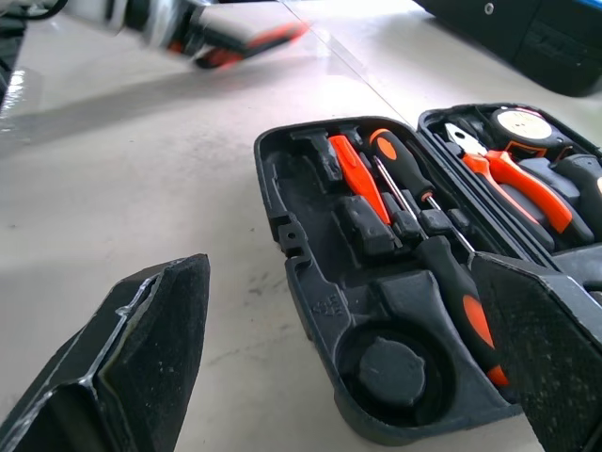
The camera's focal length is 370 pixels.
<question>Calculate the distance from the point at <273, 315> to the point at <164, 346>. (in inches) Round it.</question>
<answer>Approximately 6 in</answer>
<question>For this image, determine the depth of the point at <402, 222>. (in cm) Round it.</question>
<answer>Approximately 24 cm</answer>
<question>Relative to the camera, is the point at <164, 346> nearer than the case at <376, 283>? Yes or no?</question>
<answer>Yes</answer>
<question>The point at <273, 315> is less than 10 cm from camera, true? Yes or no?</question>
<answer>No</answer>
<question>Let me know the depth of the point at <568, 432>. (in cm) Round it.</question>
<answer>Approximately 6 cm</answer>
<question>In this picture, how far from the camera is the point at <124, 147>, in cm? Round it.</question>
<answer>Approximately 32 cm</answer>
